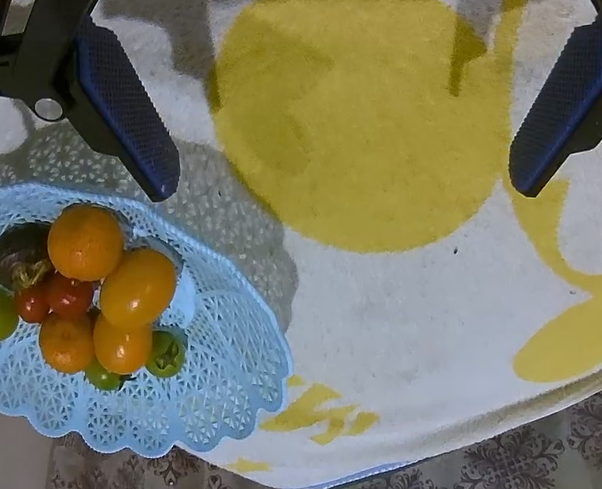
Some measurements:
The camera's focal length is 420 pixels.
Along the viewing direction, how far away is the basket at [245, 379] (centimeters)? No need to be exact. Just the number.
23
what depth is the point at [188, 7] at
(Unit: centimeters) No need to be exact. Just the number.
15
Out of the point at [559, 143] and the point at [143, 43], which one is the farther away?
point at [143, 43]
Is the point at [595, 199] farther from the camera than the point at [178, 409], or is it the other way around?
point at [178, 409]
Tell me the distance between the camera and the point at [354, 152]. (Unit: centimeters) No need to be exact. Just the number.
19
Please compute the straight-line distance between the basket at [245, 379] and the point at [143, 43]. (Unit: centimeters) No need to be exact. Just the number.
19
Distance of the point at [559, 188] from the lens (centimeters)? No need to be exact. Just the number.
21
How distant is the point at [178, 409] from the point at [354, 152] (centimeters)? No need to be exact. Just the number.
20
